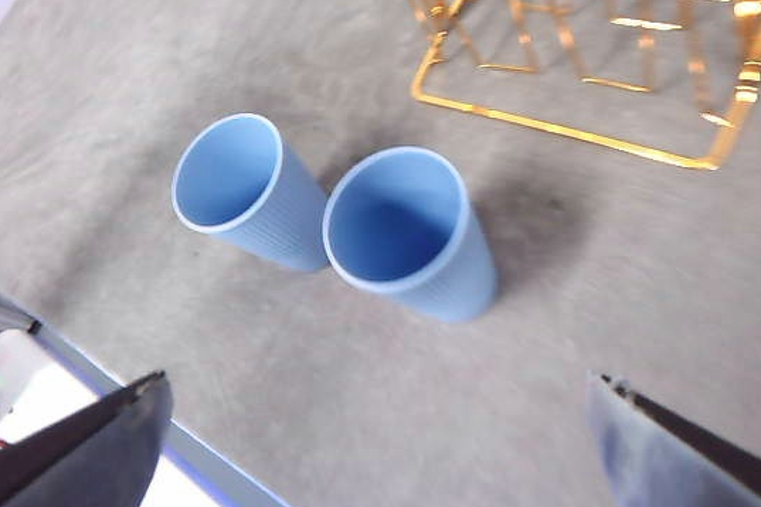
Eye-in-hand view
**is the rack at [594, 43] more right than the gripper fingers
Reply YES or NO.**
YES

**Looking at the image, is the cups at [243, 189] situated on the gripper's left or right?**
left

**Determine the vertical component, in the gripper camera image, of the rack at [594, 43]'s offset from the gripper's pointing line. In inches, please. Roughly is fine.**
2 in up

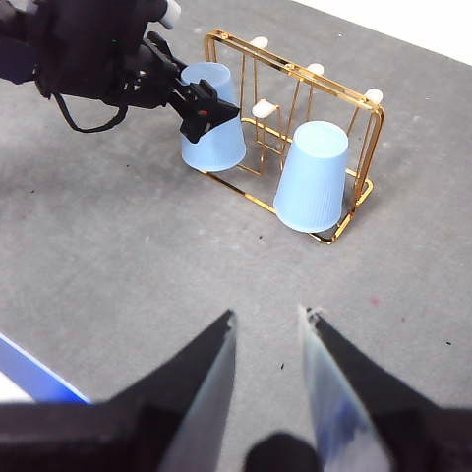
**is the rack at [347, 98] more right than the gripper fingers
Reply YES or NO.**
YES

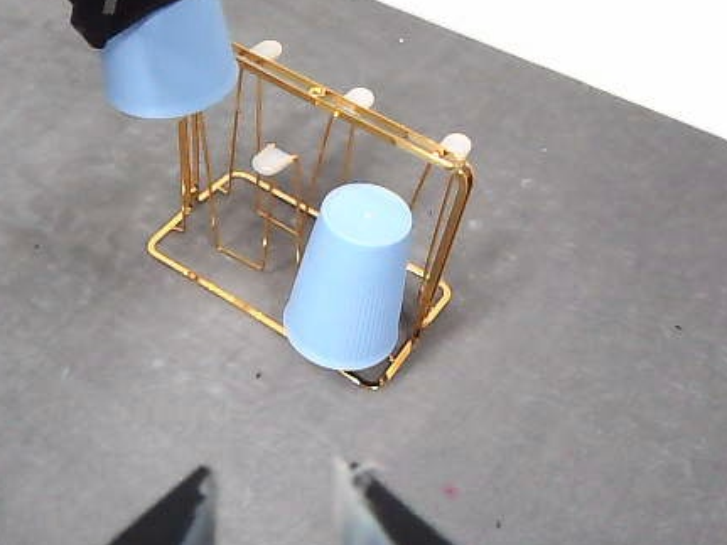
**is the rack at [328, 103] more right than the gripper fingers
Reply YES or NO.**
YES

